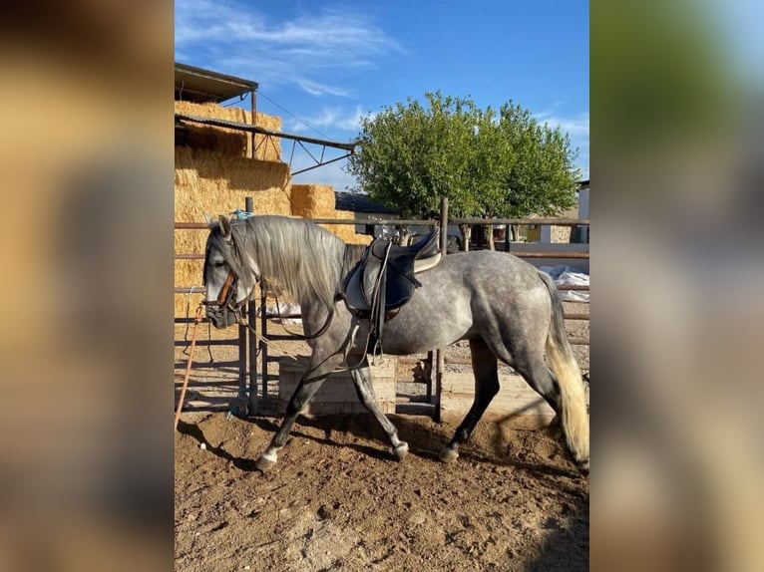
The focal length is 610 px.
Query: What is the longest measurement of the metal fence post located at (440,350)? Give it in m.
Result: My estimate is 1.56 m.
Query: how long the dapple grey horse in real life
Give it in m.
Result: 2.27 m or so.
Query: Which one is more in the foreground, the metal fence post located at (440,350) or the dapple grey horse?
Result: It looks like the dapple grey horse is nearer.
